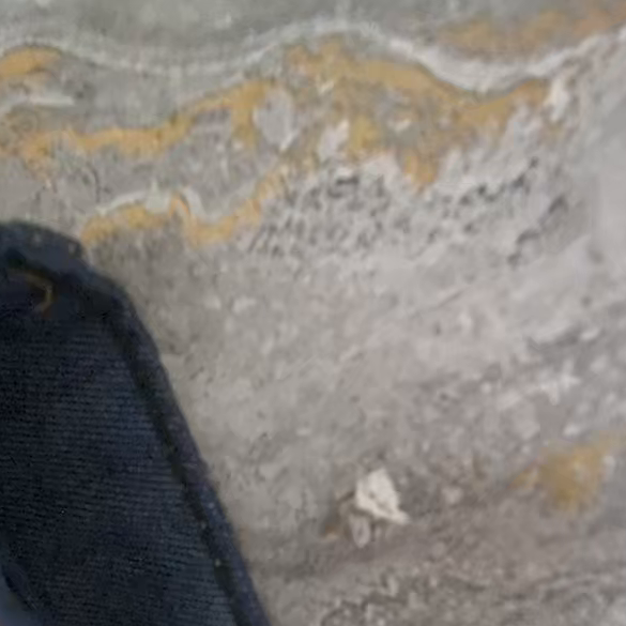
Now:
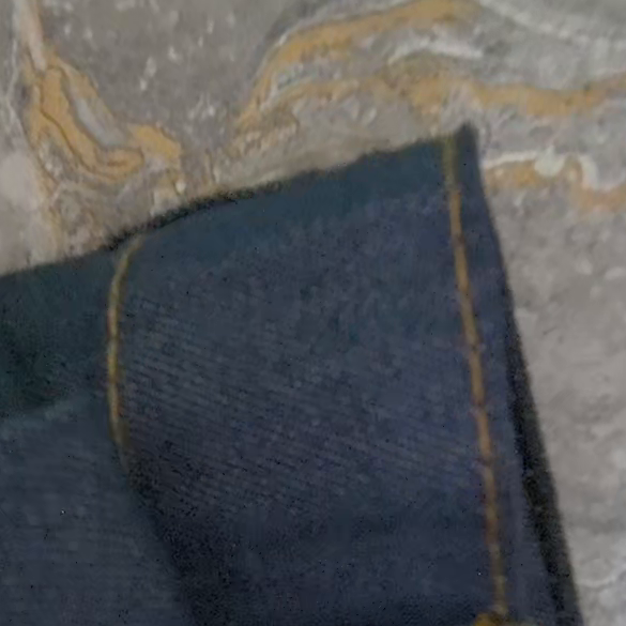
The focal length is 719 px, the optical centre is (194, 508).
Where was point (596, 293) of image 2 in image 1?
[230, 327]
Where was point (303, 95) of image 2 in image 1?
out of view
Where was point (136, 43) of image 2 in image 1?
out of view
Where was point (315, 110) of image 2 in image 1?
out of view
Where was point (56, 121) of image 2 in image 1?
out of view
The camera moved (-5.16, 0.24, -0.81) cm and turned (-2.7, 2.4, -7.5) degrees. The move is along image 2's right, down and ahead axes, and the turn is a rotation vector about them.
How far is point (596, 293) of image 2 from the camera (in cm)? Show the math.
Same point in image 1: (230, 327)
Lens distortion: small, but non-square pixels can throw off triangulation
Depth ≈ 9.9 cm
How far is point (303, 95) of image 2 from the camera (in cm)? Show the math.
Same point in image 1: out of view, so can't triangulate
Depth ≈ 10.7 cm
